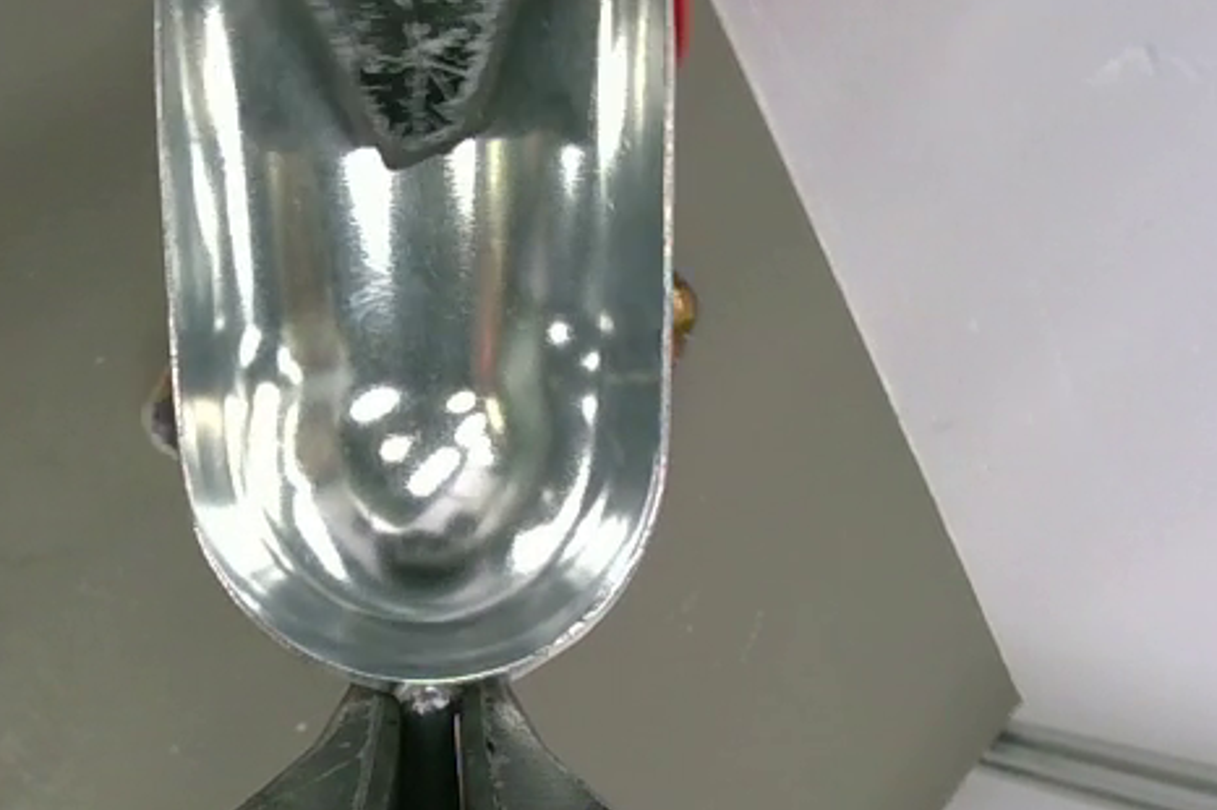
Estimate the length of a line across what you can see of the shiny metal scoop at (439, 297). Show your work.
Actual span ≈ 5.9 cm
Endpoints: (171, 297), (667, 297)
Span in the image = 667 - 171 = 496 px
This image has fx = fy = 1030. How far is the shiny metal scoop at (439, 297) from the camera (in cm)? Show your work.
Distance = focal length × actual span / span in the image = 1030 × 5.9 / 496 = 12.3 cm
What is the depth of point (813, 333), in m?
0.55
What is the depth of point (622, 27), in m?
0.12
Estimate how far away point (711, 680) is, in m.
0.53
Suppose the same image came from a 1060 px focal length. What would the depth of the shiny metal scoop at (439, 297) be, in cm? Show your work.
Distance = focal length × actual span / span in the image = 1060 × 5.9 / 496 = 12.6 cm
